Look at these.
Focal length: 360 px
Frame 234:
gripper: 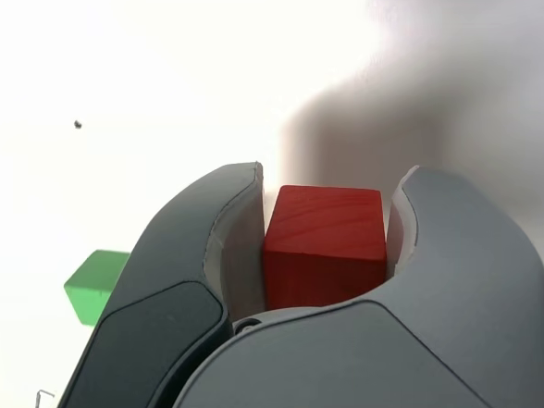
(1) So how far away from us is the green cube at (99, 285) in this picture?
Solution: 0.239 meters.
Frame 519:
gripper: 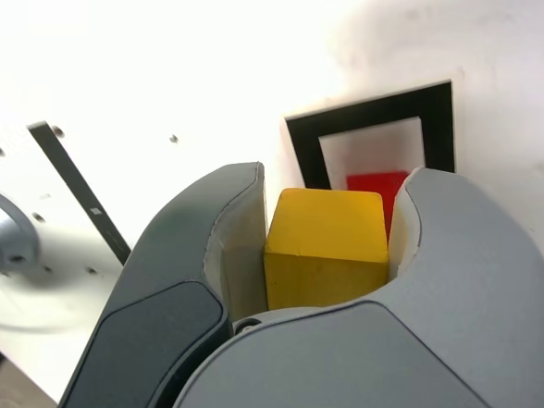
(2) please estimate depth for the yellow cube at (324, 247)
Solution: 0.115 meters.
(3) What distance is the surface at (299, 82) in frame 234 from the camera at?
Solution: 0.179 meters.
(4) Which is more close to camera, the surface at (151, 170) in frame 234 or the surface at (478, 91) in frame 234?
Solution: The surface at (478, 91) in frame 234.
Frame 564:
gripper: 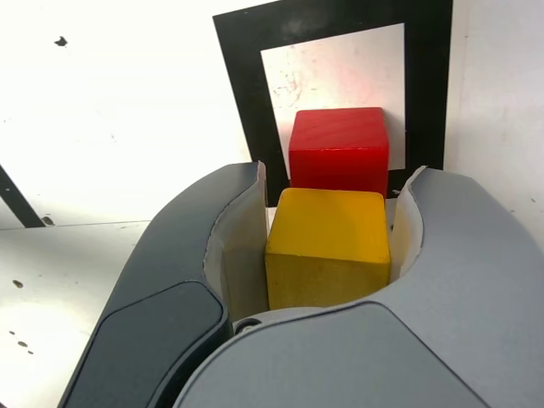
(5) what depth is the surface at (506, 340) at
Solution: 0.056 meters.
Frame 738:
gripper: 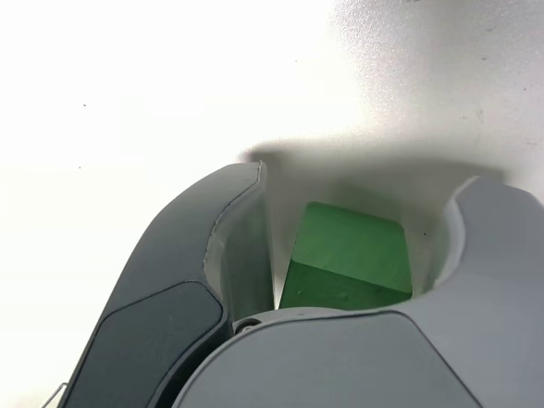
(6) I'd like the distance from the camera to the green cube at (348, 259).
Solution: 0.123 meters.
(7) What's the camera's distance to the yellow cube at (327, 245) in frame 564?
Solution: 0.117 meters.
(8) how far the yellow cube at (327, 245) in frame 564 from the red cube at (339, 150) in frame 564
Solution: 0.044 meters.
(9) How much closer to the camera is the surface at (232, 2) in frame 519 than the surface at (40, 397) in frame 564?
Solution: 0.277 meters.
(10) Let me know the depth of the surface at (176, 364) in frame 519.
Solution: 0.061 meters.
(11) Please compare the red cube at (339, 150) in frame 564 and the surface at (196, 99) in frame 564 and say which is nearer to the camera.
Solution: The red cube at (339, 150) in frame 564.
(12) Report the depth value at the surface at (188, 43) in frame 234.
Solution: 0.178 meters.
